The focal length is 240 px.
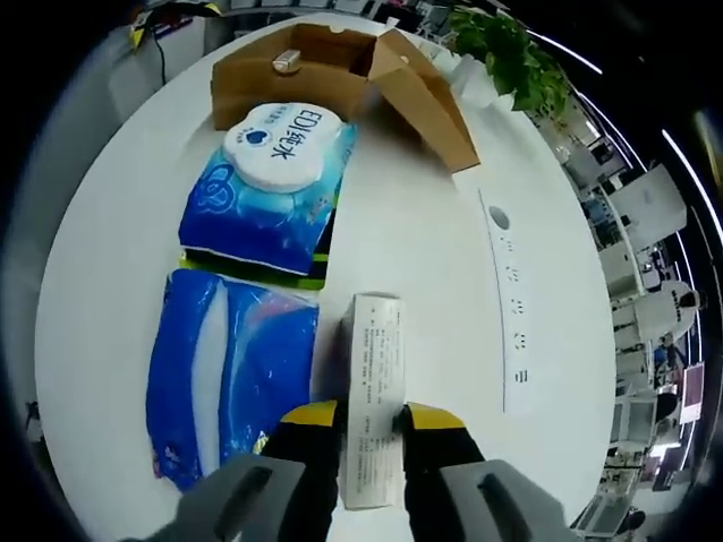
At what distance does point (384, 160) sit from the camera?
25.5 cm

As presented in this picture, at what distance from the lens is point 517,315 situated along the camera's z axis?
238 millimetres

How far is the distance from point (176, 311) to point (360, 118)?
0.30 m

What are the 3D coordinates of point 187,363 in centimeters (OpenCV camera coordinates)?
(-8.3, 4.1, 8.5)

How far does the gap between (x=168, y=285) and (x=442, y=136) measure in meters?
0.27

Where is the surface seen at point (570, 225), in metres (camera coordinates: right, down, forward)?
(0.526, -0.131, 0.427)

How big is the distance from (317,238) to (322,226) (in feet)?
0.04

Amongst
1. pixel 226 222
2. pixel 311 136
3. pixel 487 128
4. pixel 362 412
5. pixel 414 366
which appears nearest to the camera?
pixel 362 412

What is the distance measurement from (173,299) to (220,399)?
0.191ft

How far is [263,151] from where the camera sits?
4.97 inches

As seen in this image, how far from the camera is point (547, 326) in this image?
25.5cm

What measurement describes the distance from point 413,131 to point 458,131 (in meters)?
0.12

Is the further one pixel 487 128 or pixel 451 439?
pixel 487 128

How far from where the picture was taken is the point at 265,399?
0.10 metres

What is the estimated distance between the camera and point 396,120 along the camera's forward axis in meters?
0.30

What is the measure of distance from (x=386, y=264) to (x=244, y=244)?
0.386 ft

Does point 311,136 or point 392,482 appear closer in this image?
point 392,482

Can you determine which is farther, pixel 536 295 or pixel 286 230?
pixel 536 295

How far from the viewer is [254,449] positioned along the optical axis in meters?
0.08

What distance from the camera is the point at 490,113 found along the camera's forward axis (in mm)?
499

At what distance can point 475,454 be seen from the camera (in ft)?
0.18

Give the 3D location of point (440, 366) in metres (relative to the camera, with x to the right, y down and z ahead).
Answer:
(0.068, 0.081, 0.185)

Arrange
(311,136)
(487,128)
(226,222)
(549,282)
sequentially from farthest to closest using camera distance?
1. (487,128)
2. (549,282)
3. (311,136)
4. (226,222)
